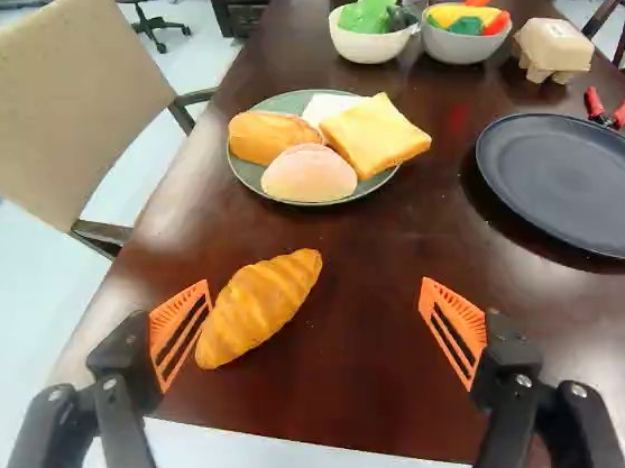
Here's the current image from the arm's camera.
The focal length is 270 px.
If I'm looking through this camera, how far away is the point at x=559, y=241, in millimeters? I'd estimate 296 mm.
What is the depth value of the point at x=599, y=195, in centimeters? Estimated at 33 cm.
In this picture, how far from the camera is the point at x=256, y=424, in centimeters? About 22 cm from the camera.
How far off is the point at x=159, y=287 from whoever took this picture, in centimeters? The point at x=159, y=287 sits about 29 cm away.
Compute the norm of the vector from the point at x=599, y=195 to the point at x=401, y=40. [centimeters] 40 cm or so.
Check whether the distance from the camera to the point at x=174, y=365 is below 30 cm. Yes
